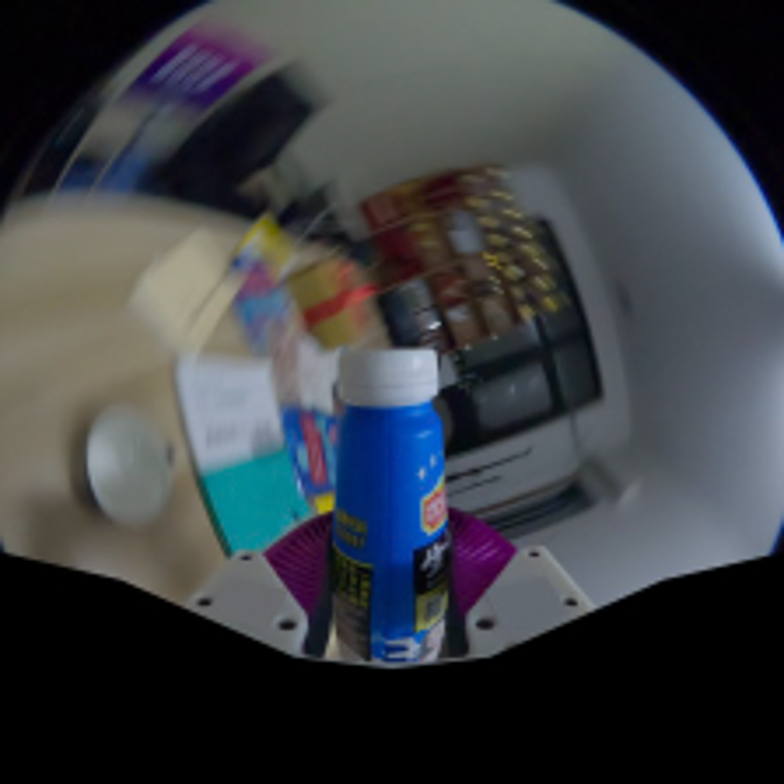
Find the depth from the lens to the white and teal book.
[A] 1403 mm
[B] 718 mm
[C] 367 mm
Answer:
C
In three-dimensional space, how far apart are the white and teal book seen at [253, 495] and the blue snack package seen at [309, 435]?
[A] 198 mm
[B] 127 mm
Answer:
A
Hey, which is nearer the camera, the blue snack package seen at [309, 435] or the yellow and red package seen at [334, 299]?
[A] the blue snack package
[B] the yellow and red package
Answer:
A
